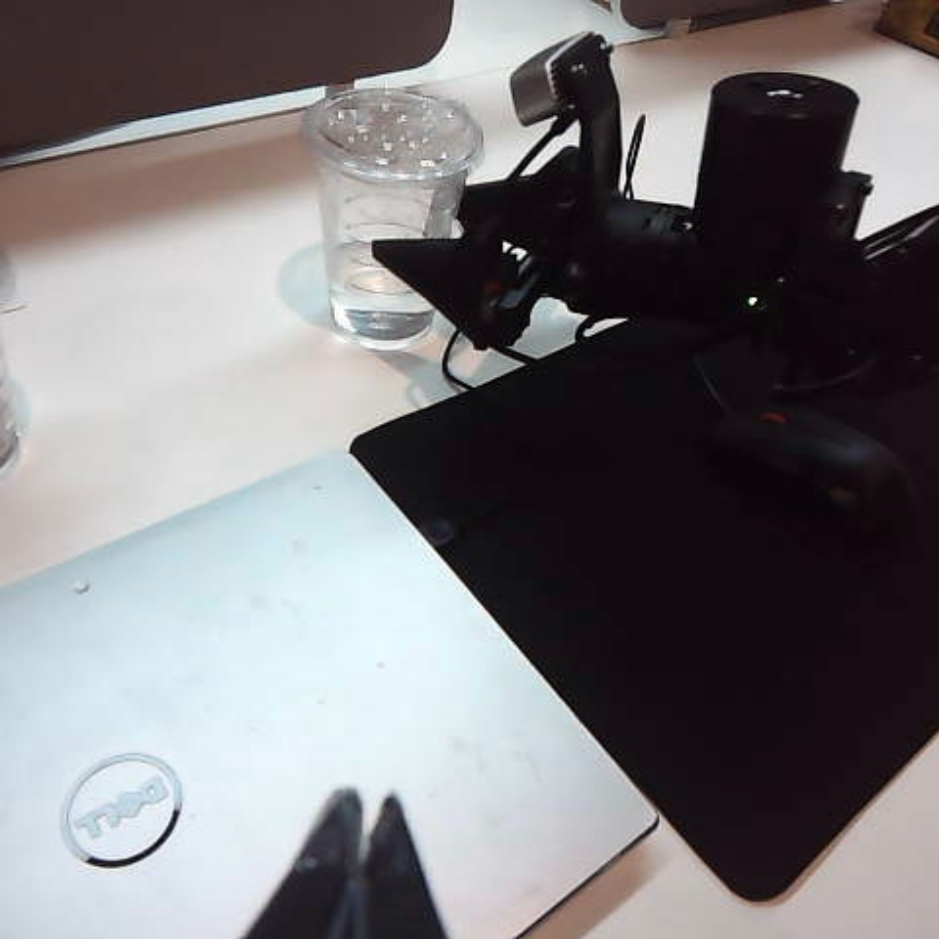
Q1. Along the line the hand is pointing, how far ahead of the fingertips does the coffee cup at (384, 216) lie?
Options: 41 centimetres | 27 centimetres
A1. 41 centimetres

